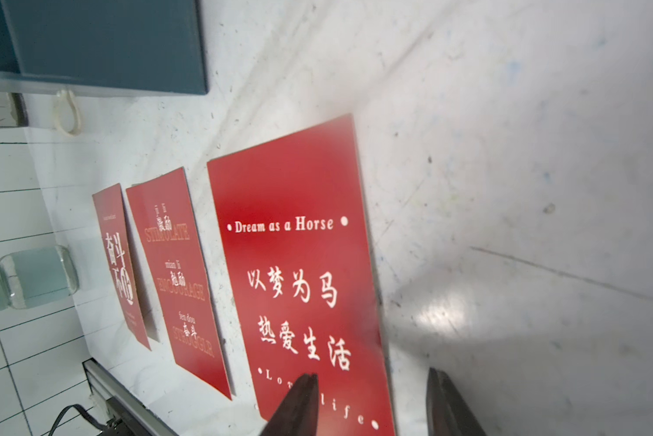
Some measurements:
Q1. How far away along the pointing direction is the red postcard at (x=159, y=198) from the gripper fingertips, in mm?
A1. Approximately 122 mm.

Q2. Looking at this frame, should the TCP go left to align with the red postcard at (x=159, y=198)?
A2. yes

